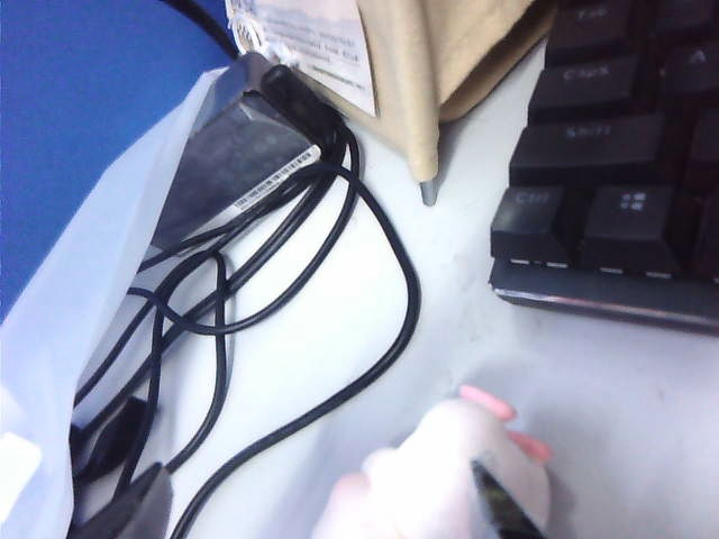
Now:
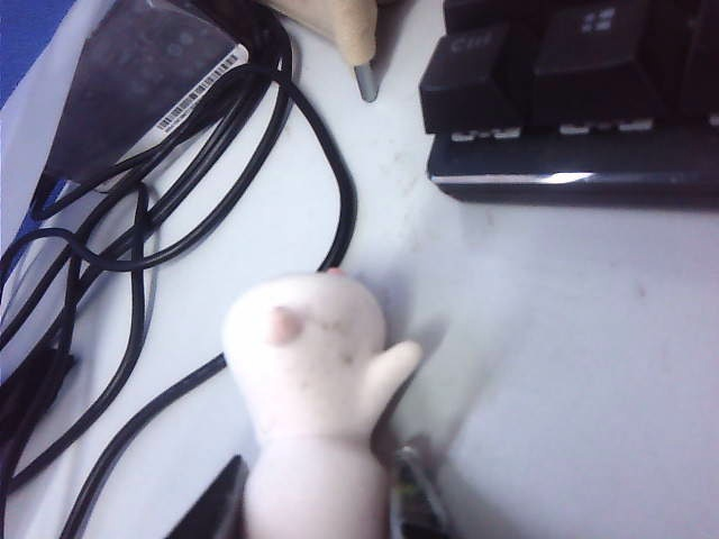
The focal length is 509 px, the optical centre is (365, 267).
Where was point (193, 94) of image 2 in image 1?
[269, 181]
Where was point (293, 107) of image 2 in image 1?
[359, 201]
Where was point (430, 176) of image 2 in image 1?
[493, 288]
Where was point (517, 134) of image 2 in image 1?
[565, 266]
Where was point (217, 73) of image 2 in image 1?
[292, 166]
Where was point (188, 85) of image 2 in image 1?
[266, 174]
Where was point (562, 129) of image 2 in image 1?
[601, 268]
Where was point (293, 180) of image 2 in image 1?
[362, 266]
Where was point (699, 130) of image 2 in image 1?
[707, 286]
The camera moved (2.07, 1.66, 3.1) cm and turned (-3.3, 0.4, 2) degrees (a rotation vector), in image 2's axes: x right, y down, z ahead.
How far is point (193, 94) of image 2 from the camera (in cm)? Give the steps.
Same point in image 1: (269, 181)
Lens distortion: small
Corrected for the turn = (269, 181) rotated by (3.3, -0.4, -2) degrees = (261, 154)
Disparity in x = 261 - 193 = 68 px
Pixels from centre = 261 - 365 = -104 px
Depth = (focal length × move right - pixels from centre × move ahead) / disparity = (509 × 2.07 - (-104) × 3.1) / 68 = (1053.63 - (-322.4)) / 68 = 1376.03 / 68 = 20.2 cm
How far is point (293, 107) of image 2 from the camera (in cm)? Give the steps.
Same point in image 1: (359, 201)
Lens distortion: small
Corrected for the turn = (359, 201) rotated by (3.3, -0.4, -2) degrees = (353, 171)
Disparity in y = 171 - 107 = 64 px
Pixels from centre = 171 - 267 = -96 px
Depth = (focal length × move down - pixels from centre × move ahead) / disparity = (509 × 1.66 - (-96) × 3.1) / 64 = (844.94 - (-297.6)) / 64 = 1142.54 / 64 = 17.9 cm
